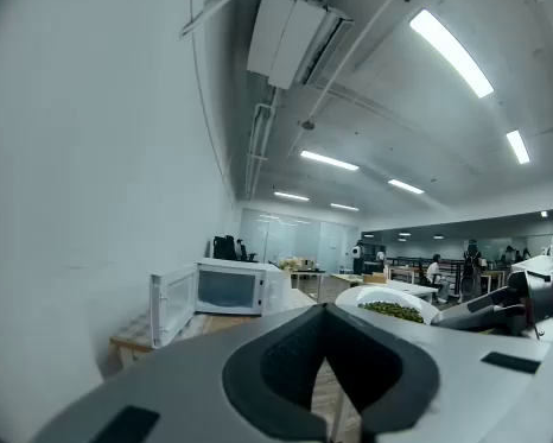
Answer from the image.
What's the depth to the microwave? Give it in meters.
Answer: Depth: 0.90m.
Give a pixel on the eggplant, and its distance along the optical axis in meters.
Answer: I'd need a view that shows the eggplant, and this one doesn't.
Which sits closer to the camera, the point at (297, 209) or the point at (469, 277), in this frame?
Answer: The point at (469, 277) is in front.
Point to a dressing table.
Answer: This image doesn't seem to have a dressing table in it.
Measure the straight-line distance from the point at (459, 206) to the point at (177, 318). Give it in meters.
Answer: About 6.52m apart.
